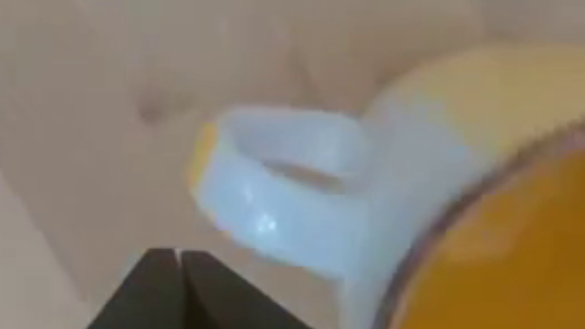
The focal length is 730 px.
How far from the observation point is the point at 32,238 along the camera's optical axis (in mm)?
217

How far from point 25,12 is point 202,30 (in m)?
0.05

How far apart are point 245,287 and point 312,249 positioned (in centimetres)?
5.0

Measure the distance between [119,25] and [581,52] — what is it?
0.12 meters

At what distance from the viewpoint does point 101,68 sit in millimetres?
202

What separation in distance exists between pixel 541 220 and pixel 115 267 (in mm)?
125

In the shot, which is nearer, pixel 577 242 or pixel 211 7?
pixel 211 7

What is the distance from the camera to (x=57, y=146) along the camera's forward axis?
0.21 meters

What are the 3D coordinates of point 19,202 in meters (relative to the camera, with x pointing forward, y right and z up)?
(0.213, -0.084, -0.012)

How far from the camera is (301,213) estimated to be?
0.14 m

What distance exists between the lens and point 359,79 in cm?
21.0

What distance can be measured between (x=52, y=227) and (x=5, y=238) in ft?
0.05

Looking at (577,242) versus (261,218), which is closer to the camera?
(261,218)

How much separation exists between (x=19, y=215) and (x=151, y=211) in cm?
4.2

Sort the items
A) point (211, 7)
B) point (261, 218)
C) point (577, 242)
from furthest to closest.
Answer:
point (577, 242) > point (211, 7) > point (261, 218)

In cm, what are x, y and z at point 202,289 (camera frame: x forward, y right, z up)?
(8.9, -1.1, -1.5)

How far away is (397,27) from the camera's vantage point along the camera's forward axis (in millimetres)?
207

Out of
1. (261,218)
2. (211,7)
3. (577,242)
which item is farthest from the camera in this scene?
(577,242)

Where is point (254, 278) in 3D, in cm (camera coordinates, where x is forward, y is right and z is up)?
(22.8, -1.3, -3.6)

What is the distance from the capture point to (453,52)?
0.692ft

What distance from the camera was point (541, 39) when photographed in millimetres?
212

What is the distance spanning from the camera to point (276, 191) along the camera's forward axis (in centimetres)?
14.2
